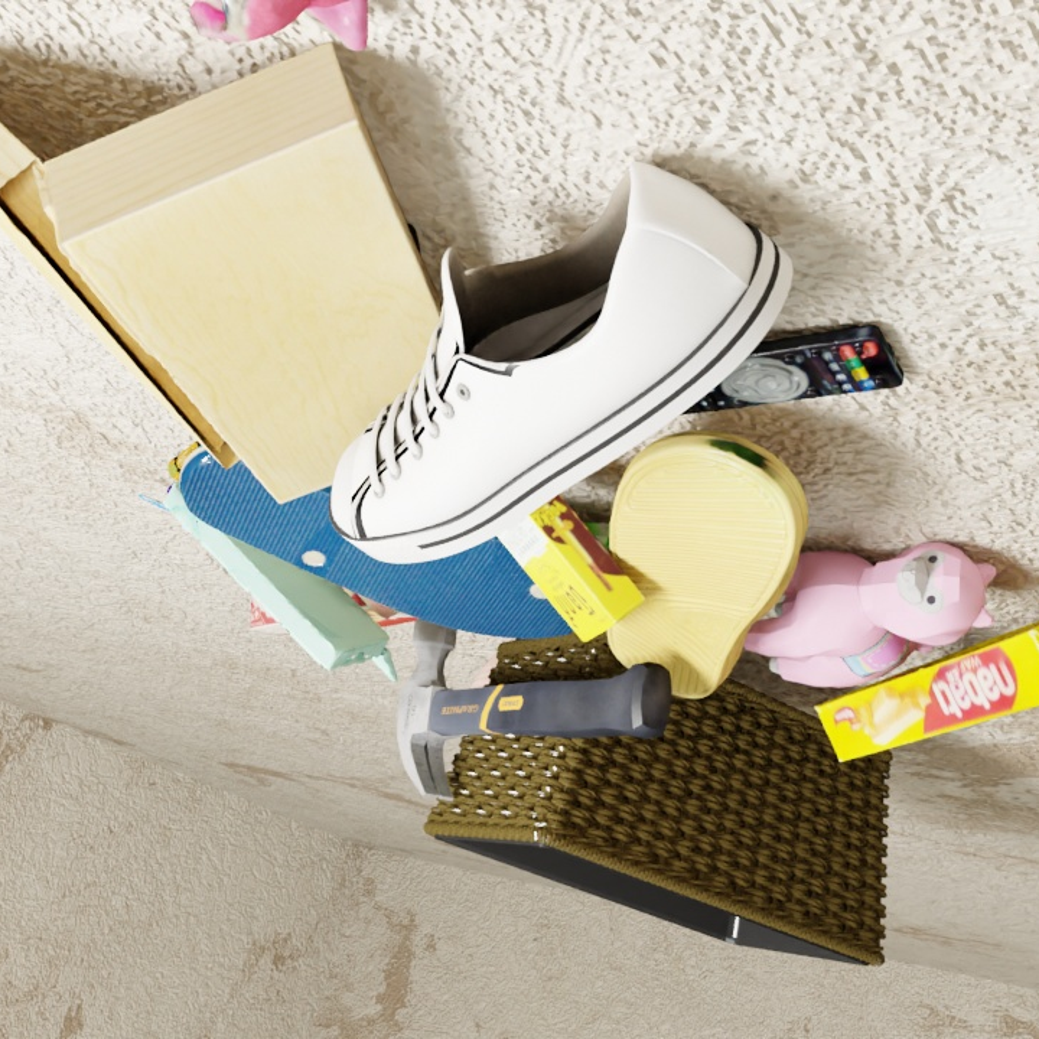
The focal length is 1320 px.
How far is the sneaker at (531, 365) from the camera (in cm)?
56.8
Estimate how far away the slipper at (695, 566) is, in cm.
75.6
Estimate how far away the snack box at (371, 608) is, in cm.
114.3
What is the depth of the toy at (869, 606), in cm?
80.6
